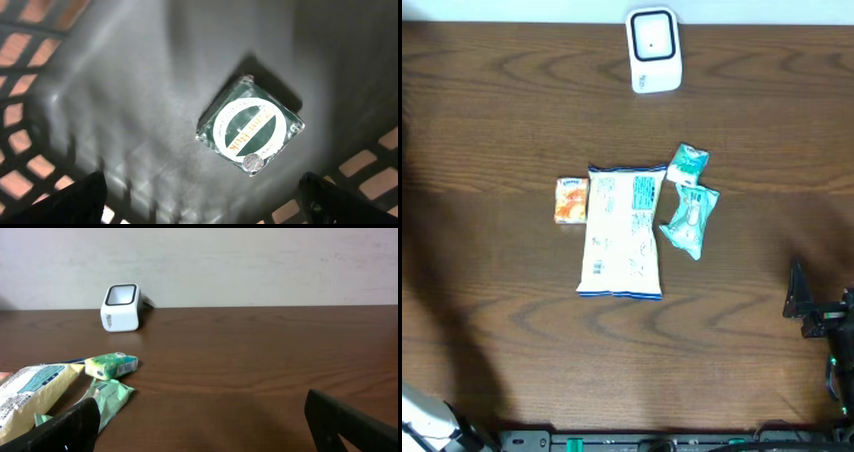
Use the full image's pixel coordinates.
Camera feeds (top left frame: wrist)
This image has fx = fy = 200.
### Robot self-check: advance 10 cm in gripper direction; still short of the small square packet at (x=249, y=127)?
no

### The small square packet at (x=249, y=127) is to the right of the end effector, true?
yes

